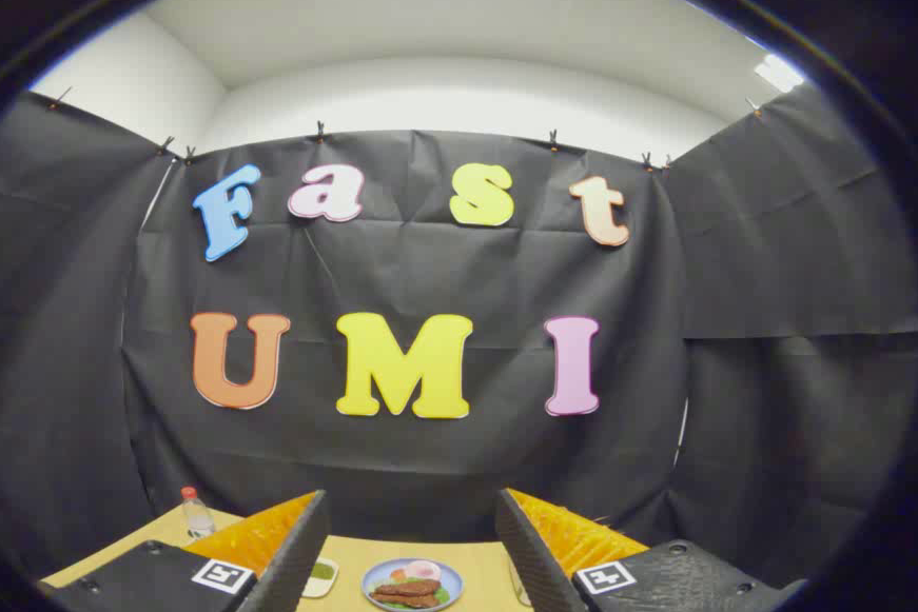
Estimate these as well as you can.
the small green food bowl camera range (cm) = 56.0
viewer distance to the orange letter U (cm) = 91.0
